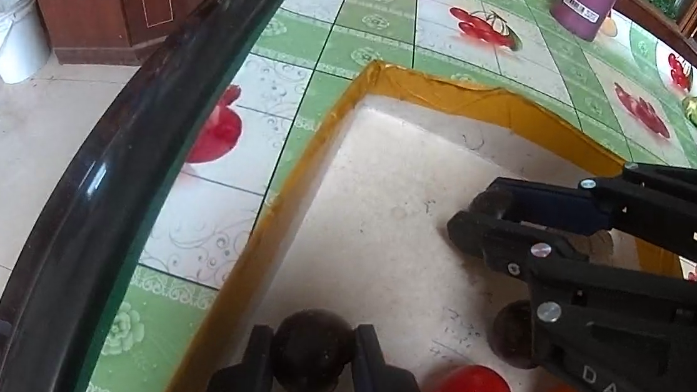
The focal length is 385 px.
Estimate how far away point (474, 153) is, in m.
0.188
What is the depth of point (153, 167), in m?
0.156
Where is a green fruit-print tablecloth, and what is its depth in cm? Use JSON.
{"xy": [379, 14], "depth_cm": 25.4}
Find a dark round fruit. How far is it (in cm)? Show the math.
Location: (314, 358)
Edge pixels: (275, 332), (341, 371)
Size in pixels = √((341 − 275)² + (371 − 332)²) = 77 px
Physical size ≈ 2.3 cm
Depth = focal length × physical size / size in pixels = 385 × 2.3 / 77 = 11.5 cm
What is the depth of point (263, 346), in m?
0.106
